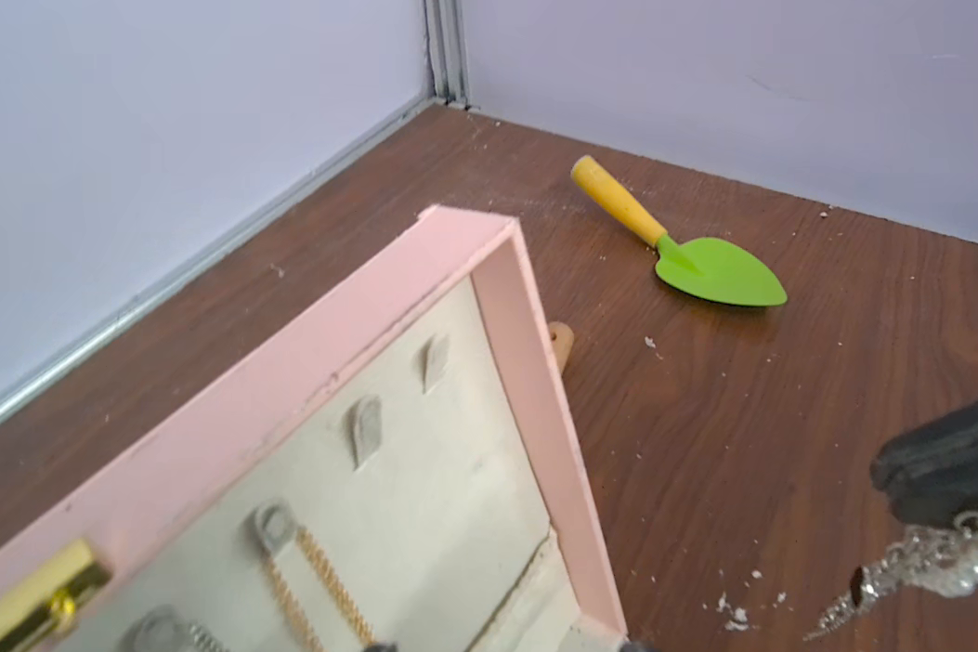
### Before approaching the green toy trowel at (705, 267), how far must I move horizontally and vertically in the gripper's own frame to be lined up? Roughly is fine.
right 16 centimetres / down 11 centimetres

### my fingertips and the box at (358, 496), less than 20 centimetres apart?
yes

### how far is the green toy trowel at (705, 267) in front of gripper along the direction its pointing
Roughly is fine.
about 38 centimetres

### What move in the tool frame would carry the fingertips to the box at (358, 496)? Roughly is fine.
left 3 centimetres / down 2 centimetres / forward 5 centimetres

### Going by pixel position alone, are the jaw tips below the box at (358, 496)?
yes

